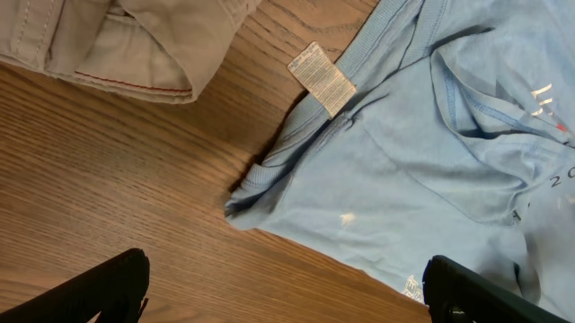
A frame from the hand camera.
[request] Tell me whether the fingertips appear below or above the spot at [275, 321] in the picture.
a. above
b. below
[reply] a. above
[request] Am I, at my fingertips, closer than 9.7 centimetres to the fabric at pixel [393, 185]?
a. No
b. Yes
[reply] a. No
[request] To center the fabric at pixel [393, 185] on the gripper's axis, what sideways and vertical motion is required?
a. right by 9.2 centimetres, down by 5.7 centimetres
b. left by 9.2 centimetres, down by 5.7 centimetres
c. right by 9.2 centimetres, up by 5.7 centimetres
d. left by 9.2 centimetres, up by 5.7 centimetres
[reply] a. right by 9.2 centimetres, down by 5.7 centimetres
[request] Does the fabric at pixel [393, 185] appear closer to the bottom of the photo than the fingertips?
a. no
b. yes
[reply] a. no
